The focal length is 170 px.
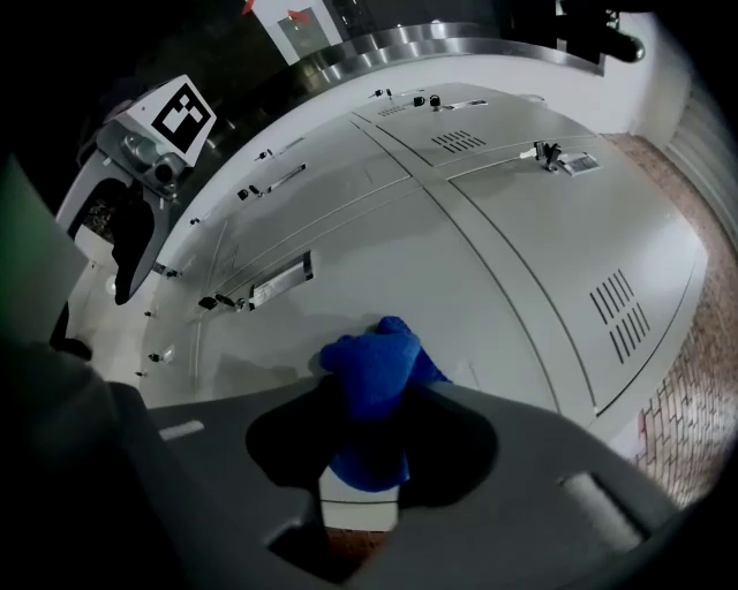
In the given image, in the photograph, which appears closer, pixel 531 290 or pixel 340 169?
pixel 531 290

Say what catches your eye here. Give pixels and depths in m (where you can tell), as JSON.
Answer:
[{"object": "grey locker door", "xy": [479, 266], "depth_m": 0.124}, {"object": "brick wall", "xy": [675, 402]}, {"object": "bunched blue cloth", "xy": [371, 380], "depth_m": 0.078}]

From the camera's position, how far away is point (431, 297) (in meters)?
0.128

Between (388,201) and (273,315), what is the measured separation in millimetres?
181

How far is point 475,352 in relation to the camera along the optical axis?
0.103 m

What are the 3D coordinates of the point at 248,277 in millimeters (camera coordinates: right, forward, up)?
(-179, 225, 18)

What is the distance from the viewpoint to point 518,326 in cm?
9.8

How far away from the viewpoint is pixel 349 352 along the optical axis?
0.087 metres

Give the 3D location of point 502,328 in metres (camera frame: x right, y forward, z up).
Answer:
(0.091, 0.102, -0.027)

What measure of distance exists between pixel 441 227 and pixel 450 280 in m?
0.054

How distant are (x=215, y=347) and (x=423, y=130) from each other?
0.487 metres

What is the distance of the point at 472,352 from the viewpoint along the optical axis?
104 millimetres

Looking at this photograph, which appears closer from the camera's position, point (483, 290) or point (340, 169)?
point (483, 290)

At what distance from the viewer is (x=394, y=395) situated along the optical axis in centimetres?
7.9

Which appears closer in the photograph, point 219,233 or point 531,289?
point 531,289

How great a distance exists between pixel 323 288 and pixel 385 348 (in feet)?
0.335

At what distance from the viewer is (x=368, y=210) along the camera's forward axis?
189 mm

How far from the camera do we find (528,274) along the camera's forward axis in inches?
4.20
